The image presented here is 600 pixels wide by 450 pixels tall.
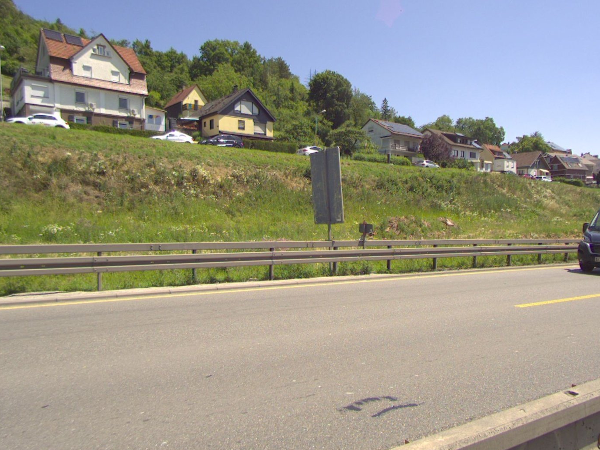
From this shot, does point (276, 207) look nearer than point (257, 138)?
Yes

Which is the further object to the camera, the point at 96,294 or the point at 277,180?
the point at 277,180

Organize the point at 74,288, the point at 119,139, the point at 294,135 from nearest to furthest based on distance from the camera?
1. the point at 74,288
2. the point at 119,139
3. the point at 294,135

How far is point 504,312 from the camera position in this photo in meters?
7.24

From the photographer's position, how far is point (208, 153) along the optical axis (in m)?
33.7

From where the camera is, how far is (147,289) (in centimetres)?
828

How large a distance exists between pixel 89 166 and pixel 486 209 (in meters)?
36.0

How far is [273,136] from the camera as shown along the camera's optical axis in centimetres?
6206

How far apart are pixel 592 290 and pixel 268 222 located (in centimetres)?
1945

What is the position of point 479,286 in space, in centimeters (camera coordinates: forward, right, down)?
(997, 412, 135)

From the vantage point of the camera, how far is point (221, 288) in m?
8.89

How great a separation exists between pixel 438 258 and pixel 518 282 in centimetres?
386

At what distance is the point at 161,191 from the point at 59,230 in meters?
9.02

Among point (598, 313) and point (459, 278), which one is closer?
point (598, 313)

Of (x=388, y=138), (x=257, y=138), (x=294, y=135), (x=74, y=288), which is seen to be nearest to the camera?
(x=74, y=288)

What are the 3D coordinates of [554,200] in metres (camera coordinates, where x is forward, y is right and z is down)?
(60.86, 35.68, -3.36)

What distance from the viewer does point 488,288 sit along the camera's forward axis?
9857 mm

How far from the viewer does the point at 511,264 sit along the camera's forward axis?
14721 millimetres

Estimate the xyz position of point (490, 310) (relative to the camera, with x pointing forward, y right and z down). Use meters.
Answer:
(7.33, 3.22, 1.40)

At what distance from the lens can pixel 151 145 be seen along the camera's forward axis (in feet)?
103

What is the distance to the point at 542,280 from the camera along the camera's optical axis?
11157 mm

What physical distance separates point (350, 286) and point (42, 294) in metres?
6.11

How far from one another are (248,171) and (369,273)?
74.9 ft
